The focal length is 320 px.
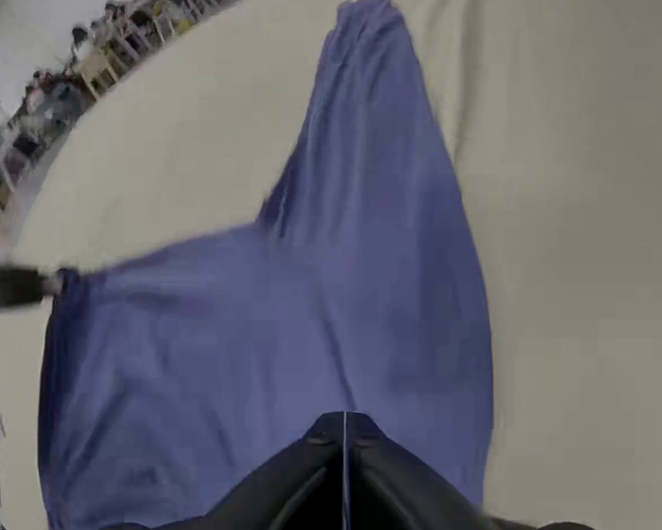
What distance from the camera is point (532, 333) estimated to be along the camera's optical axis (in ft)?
0.526

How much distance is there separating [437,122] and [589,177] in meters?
0.132

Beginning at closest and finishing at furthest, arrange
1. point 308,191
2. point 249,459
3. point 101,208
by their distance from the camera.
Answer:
point 249,459
point 308,191
point 101,208

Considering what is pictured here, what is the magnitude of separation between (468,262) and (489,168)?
7.9 centimetres

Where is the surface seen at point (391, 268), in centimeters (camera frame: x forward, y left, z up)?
(21.0, -4.0, -0.2)

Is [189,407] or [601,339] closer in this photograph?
[601,339]

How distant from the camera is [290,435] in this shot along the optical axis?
7.55 inches

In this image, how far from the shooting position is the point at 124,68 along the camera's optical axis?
393.5 cm

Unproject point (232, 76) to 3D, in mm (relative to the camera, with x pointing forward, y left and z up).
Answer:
(464, 163, 312)

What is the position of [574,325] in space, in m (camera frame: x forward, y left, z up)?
(0.151, -0.141, -0.033)

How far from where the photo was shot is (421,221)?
0.214 m

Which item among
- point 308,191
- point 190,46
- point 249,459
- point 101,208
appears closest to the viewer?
point 249,459

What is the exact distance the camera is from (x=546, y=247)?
17.7 cm

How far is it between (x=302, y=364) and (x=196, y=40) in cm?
98.1

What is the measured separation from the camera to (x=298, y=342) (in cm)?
21.4

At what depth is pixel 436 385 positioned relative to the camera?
6.75 inches

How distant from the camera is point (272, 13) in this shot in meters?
0.581

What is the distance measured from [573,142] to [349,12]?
40.8cm

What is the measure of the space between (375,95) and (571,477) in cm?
34.3

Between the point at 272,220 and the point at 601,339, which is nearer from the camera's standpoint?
the point at 601,339

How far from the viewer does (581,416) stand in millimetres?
129

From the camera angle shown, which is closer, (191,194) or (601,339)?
(601,339)

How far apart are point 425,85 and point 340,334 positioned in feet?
0.810
